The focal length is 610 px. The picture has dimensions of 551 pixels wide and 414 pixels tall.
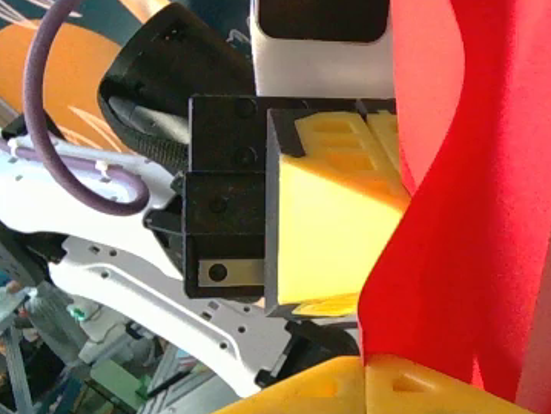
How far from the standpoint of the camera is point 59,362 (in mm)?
3801

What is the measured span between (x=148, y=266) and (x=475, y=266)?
15.69 inches

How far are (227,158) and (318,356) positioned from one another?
0.336 meters

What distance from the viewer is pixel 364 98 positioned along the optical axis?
0.611 feet

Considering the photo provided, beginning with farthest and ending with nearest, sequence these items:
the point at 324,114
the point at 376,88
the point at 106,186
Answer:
the point at 106,186
the point at 376,88
the point at 324,114

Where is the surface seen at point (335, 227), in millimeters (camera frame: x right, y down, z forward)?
(13, 4, 129)

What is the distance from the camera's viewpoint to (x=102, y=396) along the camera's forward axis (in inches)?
138.17

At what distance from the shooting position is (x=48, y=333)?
3590mm

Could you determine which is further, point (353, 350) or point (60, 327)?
point (60, 327)

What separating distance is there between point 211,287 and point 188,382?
0.850 metres

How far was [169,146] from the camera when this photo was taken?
26.9 cm

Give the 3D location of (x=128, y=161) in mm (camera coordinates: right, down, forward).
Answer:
(-94, -30, 403)

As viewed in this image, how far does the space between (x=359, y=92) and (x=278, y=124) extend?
0.047m

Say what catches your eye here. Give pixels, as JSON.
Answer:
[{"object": "red paper", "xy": [534, 128]}]

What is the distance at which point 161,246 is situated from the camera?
357 millimetres

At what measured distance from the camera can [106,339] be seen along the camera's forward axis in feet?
4.655

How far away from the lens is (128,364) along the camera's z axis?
135.53 inches

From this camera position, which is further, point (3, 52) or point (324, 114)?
point (3, 52)
